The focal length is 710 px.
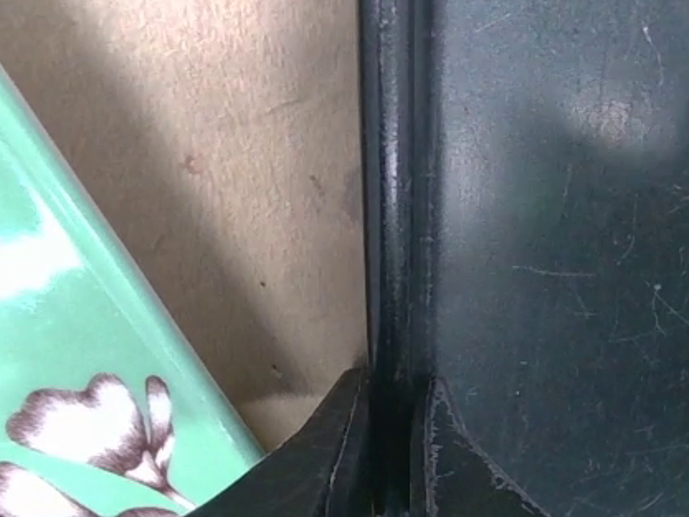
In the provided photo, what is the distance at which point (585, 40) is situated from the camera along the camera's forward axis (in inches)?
4.50

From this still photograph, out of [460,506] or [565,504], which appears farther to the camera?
[565,504]

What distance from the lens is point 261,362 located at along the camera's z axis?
0.143 meters

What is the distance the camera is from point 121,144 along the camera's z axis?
0.386ft

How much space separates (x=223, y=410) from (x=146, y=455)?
19 millimetres

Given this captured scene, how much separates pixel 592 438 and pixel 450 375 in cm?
4.2

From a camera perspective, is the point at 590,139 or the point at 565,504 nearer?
the point at 590,139

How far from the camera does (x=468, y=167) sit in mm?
122

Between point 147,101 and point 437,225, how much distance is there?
0.052 m

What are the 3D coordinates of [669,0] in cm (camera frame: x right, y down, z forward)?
(5.4, -4.3, 11.2)

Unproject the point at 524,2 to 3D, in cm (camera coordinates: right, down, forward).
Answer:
(2.9, -4.0, 11.0)

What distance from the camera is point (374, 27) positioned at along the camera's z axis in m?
0.107

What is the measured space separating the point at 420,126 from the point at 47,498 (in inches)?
4.25

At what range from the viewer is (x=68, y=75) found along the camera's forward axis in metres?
0.111

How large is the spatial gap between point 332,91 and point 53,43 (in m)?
0.041

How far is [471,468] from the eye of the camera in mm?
90

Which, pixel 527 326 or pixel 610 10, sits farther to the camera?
pixel 527 326

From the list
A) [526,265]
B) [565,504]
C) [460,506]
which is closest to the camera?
[460,506]

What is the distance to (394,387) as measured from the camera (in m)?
0.131

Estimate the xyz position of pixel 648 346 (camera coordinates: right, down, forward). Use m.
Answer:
(0.066, 0.019, 0.148)

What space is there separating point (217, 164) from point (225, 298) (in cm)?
2.7

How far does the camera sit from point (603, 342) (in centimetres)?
14.6

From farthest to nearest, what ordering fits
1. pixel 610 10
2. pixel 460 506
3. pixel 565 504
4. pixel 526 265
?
1. pixel 565 504
2. pixel 526 265
3. pixel 610 10
4. pixel 460 506
